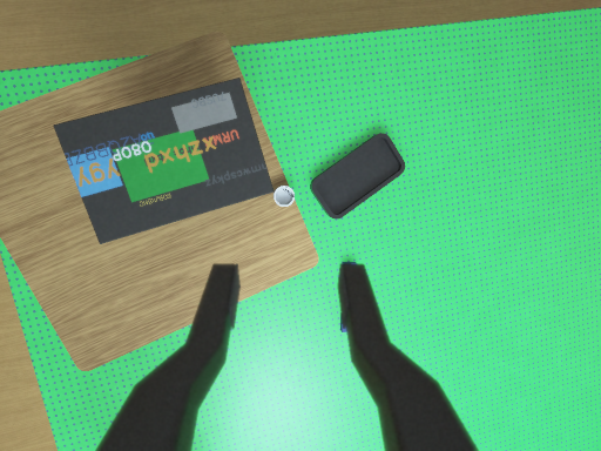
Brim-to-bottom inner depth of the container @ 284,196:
14 mm
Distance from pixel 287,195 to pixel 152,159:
286 mm
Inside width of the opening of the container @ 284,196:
25 mm
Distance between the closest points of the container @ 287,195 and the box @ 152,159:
26 mm
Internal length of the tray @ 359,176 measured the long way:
130 mm
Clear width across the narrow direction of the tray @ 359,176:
59 mm
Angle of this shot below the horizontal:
78 deg
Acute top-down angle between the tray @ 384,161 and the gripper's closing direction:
35 deg
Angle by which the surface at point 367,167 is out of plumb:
90 deg
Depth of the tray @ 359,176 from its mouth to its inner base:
9 mm
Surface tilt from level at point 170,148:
0 deg
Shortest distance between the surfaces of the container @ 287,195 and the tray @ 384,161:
28 mm
